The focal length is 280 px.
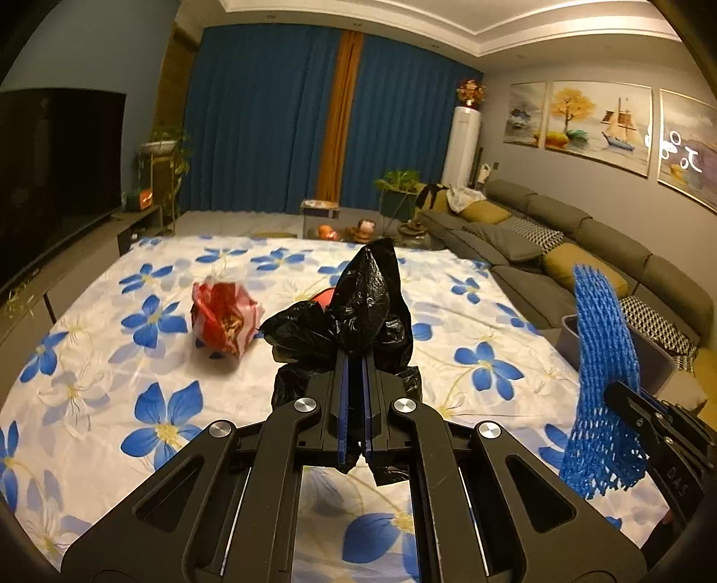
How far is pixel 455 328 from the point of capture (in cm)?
37.3

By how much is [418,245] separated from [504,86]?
301.8 cm

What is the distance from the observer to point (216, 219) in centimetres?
259.8

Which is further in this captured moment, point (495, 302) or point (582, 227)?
point (582, 227)

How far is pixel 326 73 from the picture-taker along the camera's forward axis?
7.777 ft

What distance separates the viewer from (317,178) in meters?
2.95

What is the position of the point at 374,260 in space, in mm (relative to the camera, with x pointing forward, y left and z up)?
(123, -9, 11)

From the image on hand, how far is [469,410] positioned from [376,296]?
208mm

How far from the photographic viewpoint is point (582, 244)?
146.6 cm

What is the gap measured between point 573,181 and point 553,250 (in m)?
0.82

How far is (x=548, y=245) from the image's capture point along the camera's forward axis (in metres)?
1.58

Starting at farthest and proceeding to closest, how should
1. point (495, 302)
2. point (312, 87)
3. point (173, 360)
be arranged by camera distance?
1. point (312, 87)
2. point (495, 302)
3. point (173, 360)

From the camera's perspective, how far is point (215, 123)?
2.37 meters

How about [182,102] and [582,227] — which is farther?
[182,102]

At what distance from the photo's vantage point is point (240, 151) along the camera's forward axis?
260.3 cm

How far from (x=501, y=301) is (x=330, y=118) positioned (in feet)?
9.68

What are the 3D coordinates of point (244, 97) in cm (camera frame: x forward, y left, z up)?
(230.4, 123.0, 208.1)

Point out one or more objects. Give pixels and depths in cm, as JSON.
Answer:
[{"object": "crumpled black plastic bag", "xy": [353, 309], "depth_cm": 11.2}, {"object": "crumpled red wrapper", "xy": [223, 316], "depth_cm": 24.9}]
